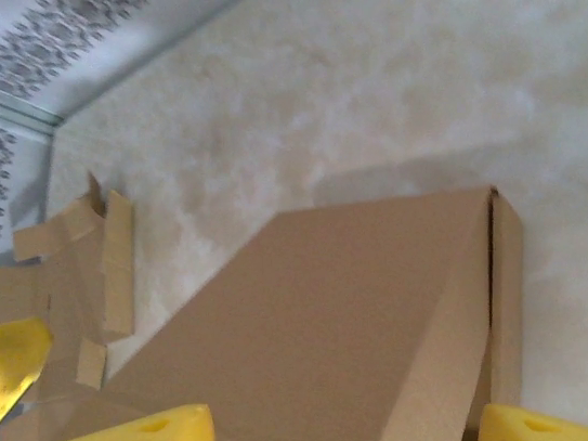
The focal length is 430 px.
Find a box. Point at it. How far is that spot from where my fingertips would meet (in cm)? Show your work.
Where the fingertips would meet: pixel (347, 425), depth ≈ 9.3 cm
Box: pixel (345, 351), depth ≈ 15.4 cm
Ahead = object depth - fingertip depth = 15.4 - 9.3 = 6.1 cm
Right of the fingertips ≈ 0.0 cm
Down from the fingertips ≈ -0.4 cm
Total distance = √(ahead² + right² + down²) = √(6.1² + 0.0² + (-0.4)²) = 6.1 cm
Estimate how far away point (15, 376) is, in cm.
20.6
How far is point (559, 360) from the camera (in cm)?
22.3
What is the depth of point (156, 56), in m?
0.52
